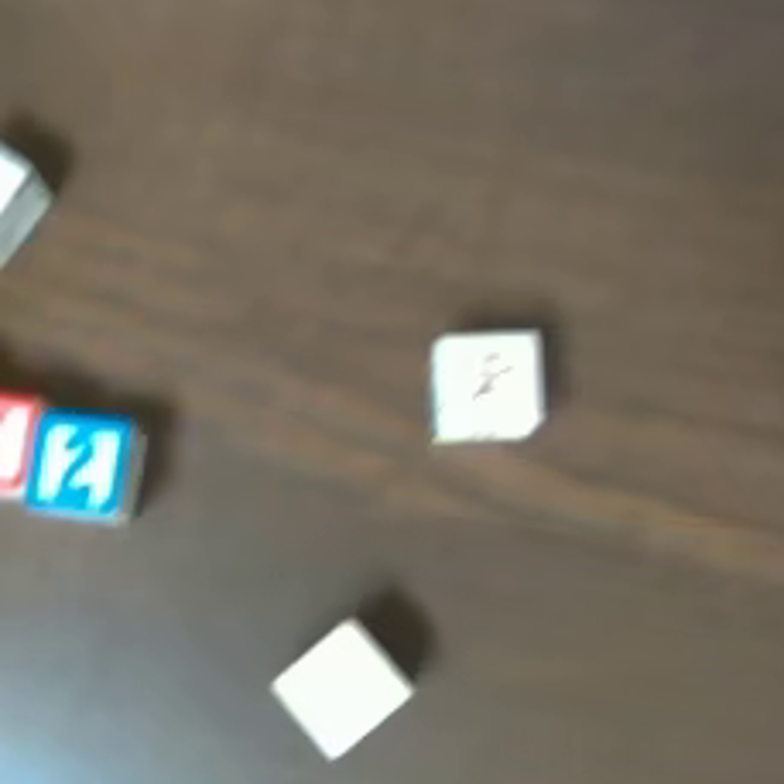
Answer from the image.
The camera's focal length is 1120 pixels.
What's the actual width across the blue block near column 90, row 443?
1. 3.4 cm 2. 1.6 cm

1

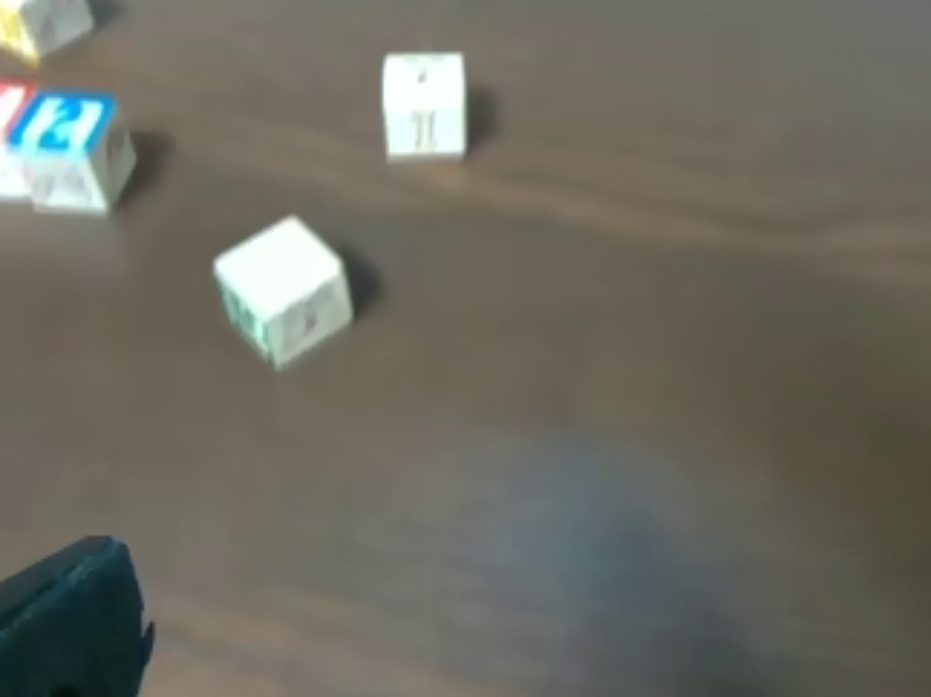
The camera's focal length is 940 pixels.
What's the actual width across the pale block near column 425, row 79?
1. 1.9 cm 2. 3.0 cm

2

